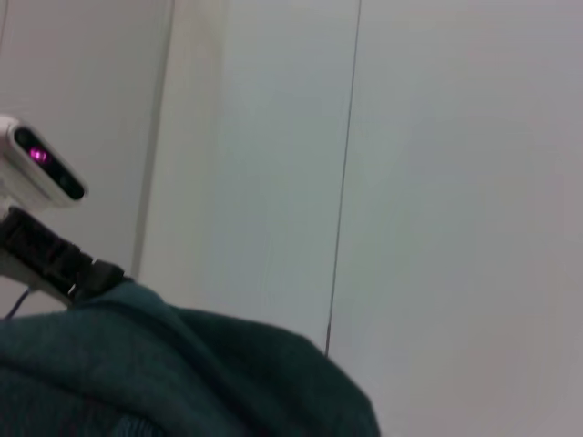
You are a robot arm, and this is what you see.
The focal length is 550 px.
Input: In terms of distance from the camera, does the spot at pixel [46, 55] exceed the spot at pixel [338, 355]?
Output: yes
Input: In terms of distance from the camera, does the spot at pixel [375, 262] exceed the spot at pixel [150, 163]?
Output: no
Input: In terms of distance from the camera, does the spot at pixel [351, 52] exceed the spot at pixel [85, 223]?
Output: no
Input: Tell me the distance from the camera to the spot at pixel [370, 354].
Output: 597 millimetres
